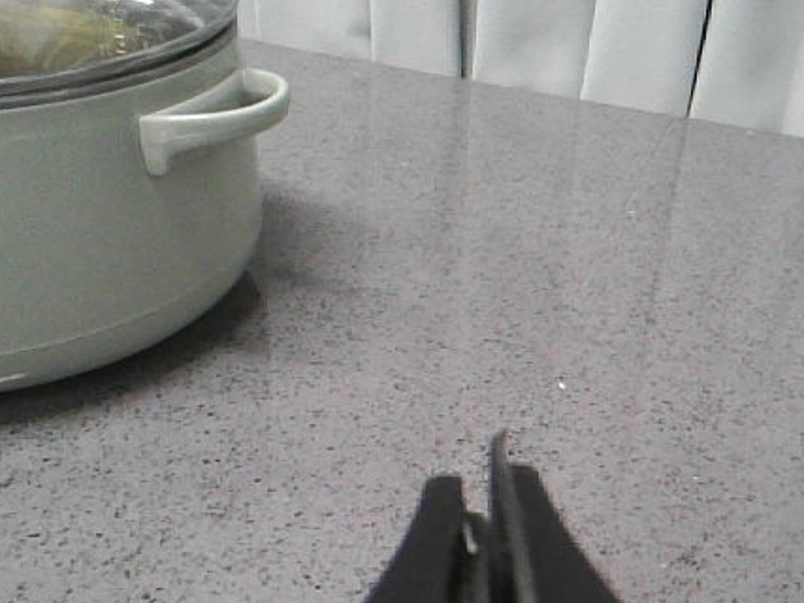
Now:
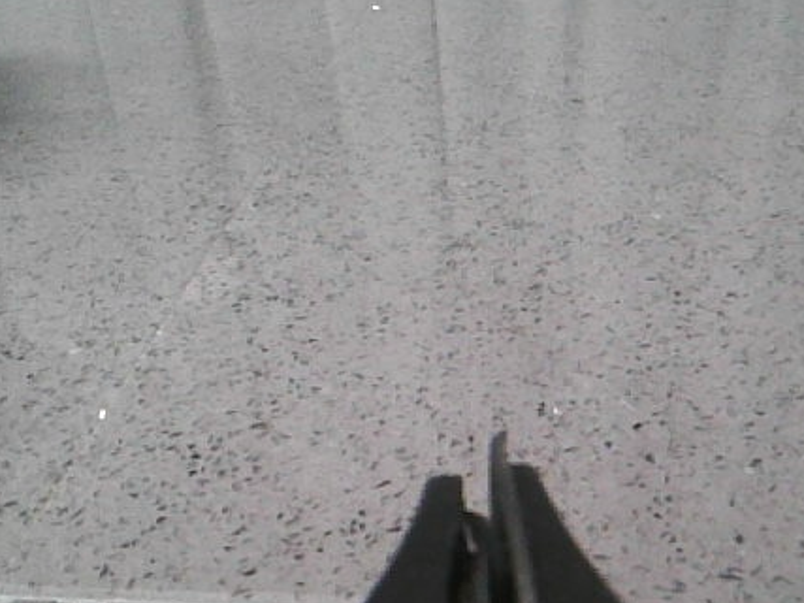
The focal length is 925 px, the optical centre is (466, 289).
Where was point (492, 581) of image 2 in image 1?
on the gripper
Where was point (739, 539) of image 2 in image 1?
out of view
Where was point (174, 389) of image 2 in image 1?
out of view
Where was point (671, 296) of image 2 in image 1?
out of view
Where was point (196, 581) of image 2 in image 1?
out of view
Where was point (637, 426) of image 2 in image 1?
out of view
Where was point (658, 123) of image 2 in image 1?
out of view
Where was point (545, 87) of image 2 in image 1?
[780, 365]
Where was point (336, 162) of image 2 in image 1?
[581, 416]
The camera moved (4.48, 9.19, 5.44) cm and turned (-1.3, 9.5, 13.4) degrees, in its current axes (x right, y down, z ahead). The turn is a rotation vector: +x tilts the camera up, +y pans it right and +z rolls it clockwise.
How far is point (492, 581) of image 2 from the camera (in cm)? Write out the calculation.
Same point in image 1: it moves with the camera, so can't triangulate
Estimated depth ≈ 9.7 cm
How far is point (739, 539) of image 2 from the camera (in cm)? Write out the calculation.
Same point in image 1: out of view, so can't triangulate
Estimated depth ≈ 19.4 cm
